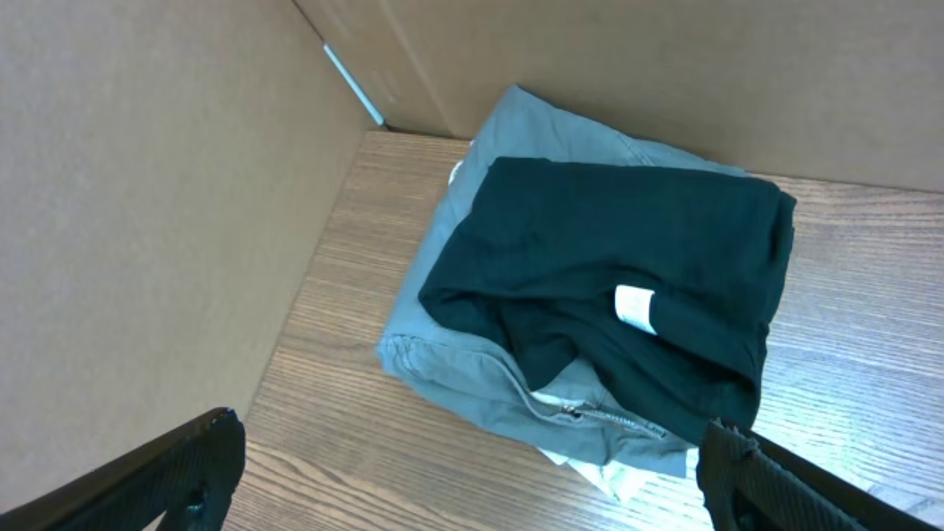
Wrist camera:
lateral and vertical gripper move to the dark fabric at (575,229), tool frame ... right: 0.08 meters, then down: 0.06 meters
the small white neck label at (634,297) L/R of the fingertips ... right
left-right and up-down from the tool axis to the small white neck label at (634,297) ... right: 0.11 meters, then down: 0.09 meters
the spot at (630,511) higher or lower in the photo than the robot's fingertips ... lower
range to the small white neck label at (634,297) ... 0.33 meters
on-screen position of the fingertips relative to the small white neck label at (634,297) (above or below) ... below
